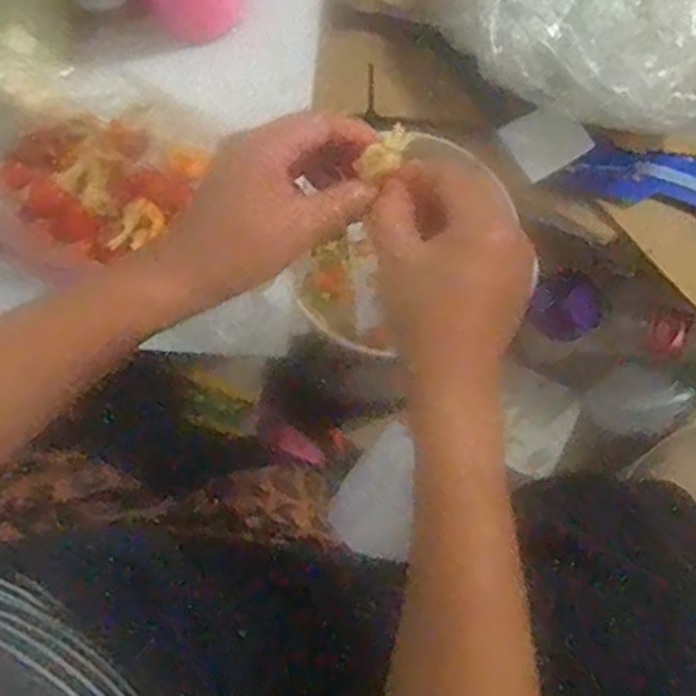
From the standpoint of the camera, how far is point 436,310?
351 millimetres

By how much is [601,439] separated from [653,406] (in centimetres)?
8.2

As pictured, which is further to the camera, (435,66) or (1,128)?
(435,66)

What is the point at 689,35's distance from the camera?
2.016 ft

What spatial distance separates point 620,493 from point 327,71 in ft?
1.942

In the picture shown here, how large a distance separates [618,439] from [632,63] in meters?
0.499

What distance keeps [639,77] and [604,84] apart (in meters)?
0.029

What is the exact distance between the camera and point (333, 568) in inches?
22.15

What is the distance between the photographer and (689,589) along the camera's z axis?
2.869 feet

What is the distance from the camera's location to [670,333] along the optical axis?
927 millimetres

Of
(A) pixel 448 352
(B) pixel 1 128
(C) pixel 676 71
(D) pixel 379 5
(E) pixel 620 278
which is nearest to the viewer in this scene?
(A) pixel 448 352

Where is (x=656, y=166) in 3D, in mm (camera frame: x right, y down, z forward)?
(316, -186, 761)

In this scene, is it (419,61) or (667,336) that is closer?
(419,61)

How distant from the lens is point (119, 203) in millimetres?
532

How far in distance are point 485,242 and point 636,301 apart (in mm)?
676

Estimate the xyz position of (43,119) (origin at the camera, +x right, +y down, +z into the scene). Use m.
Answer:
(-0.199, -0.151, 0.526)

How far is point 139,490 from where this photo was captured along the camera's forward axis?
564 millimetres

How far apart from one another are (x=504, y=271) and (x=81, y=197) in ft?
1.042

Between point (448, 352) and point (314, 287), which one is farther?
point (314, 287)

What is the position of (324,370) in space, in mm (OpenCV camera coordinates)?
(-19, 19, 682)

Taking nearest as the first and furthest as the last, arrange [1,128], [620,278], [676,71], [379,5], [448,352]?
1. [448,352]
2. [1,128]
3. [676,71]
4. [379,5]
5. [620,278]

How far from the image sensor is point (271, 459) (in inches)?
24.83

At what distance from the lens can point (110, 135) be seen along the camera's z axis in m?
0.541
